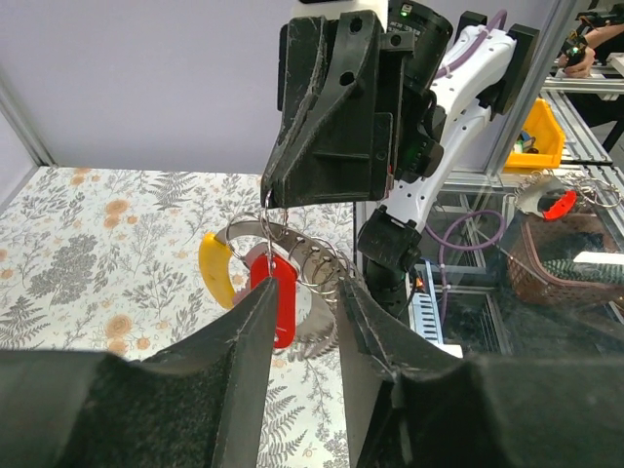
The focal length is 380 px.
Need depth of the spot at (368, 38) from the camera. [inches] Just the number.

7.6

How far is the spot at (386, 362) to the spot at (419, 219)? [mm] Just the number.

469

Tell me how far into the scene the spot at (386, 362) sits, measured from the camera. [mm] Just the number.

70

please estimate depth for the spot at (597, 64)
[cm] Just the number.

114.9

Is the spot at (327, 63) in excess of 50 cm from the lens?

Nope

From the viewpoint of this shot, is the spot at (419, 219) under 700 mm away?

Yep

